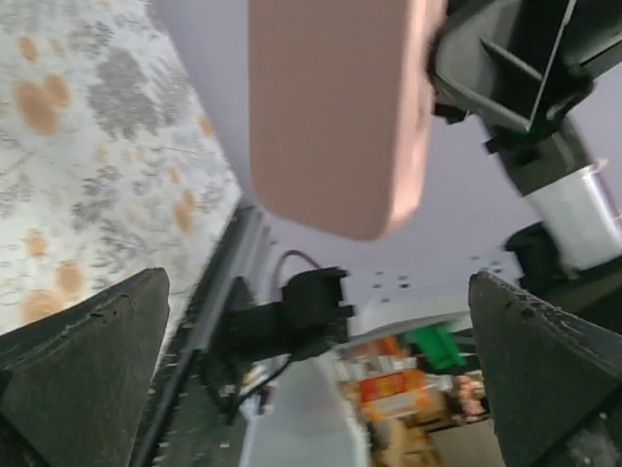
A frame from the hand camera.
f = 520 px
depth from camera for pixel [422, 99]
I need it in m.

approximately 0.180 m

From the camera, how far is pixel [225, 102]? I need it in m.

approximately 0.794 m

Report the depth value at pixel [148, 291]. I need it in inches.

approximately 5.3 in

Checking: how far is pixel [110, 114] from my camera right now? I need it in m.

approximately 0.517 m

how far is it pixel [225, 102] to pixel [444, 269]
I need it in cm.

approximately 43.2 cm

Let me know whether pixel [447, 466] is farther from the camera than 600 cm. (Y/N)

N

